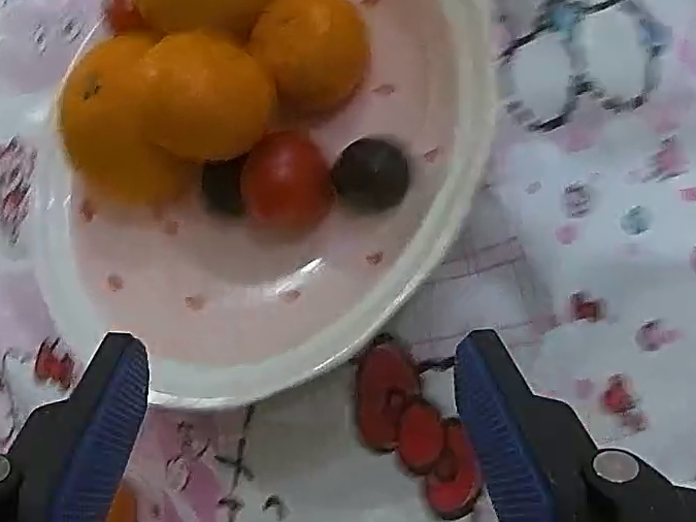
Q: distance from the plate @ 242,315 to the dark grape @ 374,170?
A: 6.8 cm.
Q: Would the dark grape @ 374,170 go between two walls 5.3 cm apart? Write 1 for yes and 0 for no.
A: 1
